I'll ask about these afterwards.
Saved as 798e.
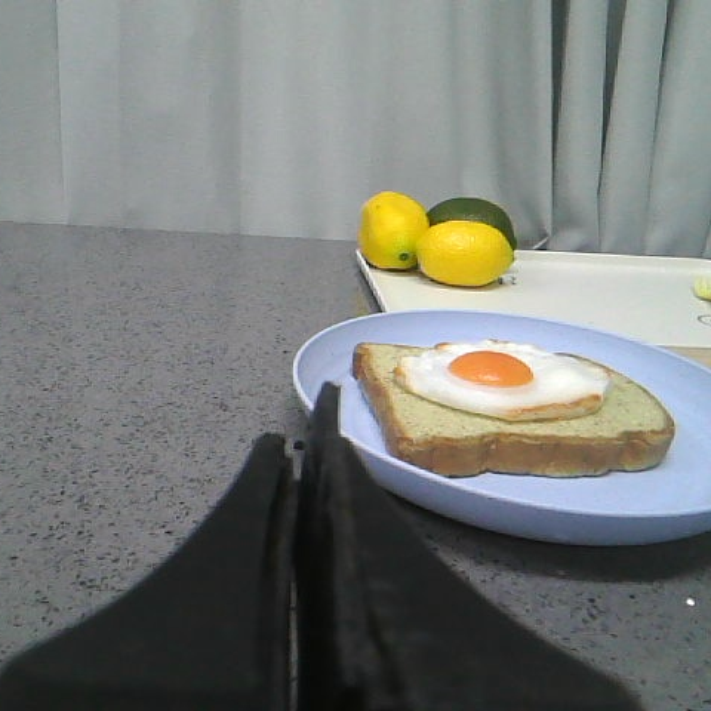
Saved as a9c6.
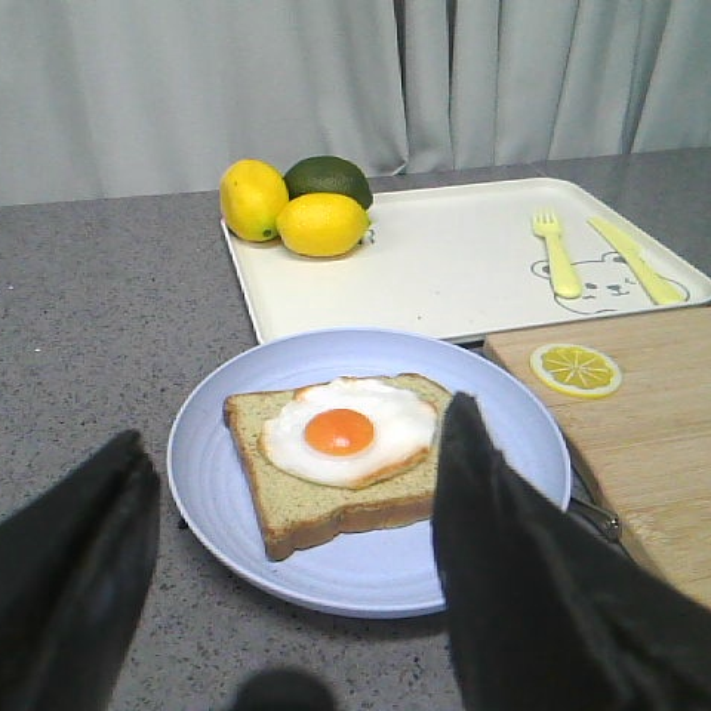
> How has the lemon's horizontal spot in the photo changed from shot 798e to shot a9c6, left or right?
left
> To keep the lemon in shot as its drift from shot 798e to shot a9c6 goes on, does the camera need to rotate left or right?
left
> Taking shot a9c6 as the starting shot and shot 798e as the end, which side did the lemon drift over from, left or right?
left
